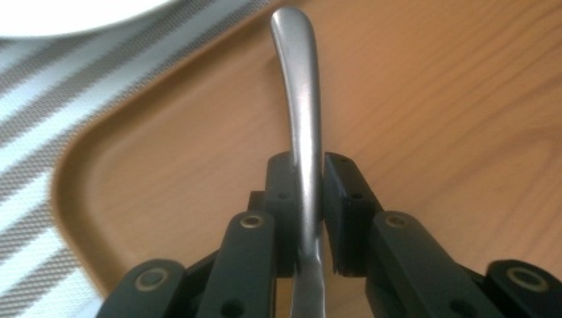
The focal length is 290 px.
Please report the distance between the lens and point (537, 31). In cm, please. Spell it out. Sixteen centimetres.
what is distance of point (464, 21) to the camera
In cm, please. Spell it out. Sixteen centimetres.
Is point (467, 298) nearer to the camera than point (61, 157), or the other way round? Point (467, 298).
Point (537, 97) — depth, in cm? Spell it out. Sixteen centimetres.
